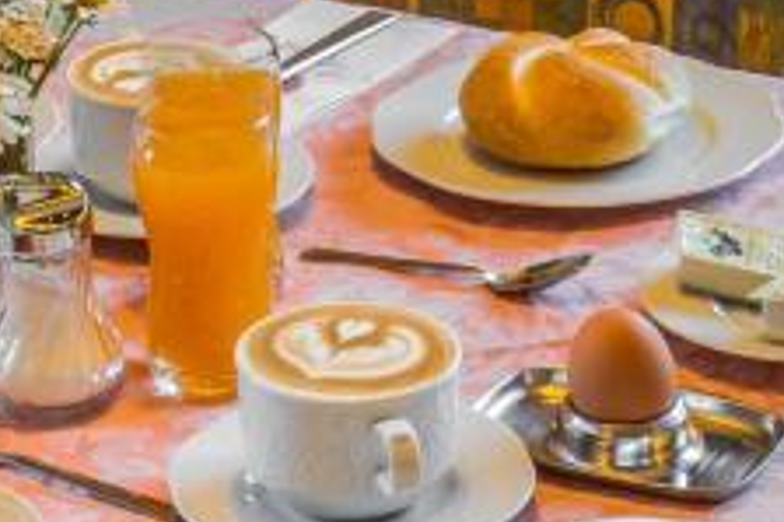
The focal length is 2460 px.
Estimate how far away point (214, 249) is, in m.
1.389
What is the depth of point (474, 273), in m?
1.470
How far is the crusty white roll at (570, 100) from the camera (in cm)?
157.4
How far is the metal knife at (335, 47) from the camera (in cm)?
182.7
